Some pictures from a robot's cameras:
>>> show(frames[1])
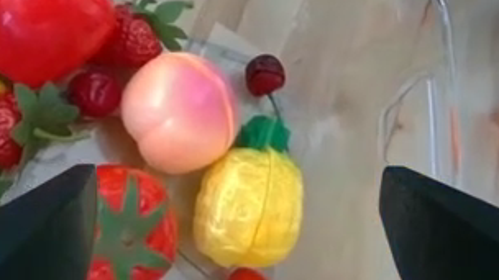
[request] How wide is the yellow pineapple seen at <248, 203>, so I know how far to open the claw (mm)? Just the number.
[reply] 47
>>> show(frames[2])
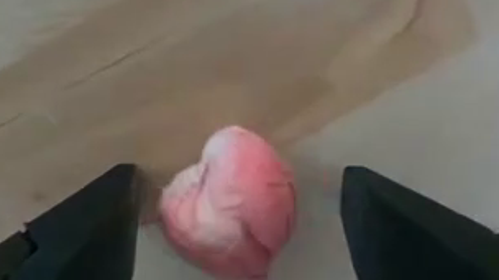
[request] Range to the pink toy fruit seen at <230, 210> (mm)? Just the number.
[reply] 97
